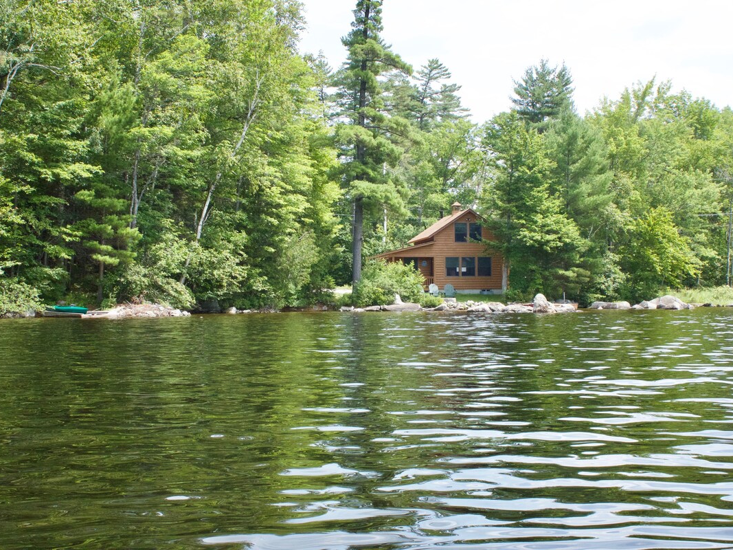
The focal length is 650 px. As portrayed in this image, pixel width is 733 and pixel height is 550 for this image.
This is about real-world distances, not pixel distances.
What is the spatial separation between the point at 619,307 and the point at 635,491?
37499 mm

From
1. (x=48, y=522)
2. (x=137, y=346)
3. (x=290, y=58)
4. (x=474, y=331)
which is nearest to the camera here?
(x=48, y=522)

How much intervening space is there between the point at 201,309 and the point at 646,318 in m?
21.2

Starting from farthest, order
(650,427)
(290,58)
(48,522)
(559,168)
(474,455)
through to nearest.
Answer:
(559,168) > (290,58) > (650,427) > (474,455) > (48,522)

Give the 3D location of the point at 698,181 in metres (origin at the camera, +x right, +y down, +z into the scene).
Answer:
(25.28, -7.10, 49.10)

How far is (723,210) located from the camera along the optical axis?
53.1 m

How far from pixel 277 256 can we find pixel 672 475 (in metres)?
32.4

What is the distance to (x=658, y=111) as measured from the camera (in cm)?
5507

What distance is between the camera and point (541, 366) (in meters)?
10.5

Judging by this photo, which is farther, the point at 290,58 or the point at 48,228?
the point at 290,58

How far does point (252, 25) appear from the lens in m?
33.7

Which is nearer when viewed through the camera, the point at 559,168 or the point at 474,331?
the point at 474,331

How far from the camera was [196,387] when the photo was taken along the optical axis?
812cm

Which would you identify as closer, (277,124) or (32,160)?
(32,160)

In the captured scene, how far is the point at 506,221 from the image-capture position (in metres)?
43.9

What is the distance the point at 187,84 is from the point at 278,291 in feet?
37.7

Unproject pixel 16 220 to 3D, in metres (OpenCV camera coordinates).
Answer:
(-13.64, -2.13, 25.40)

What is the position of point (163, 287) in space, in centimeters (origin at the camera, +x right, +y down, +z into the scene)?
(-925, 55, 2972)

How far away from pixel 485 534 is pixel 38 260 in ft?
101

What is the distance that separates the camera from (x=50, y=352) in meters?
12.3

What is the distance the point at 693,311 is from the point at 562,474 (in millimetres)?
32667

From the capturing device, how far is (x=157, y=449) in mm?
4887

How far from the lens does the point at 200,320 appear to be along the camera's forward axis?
25456mm
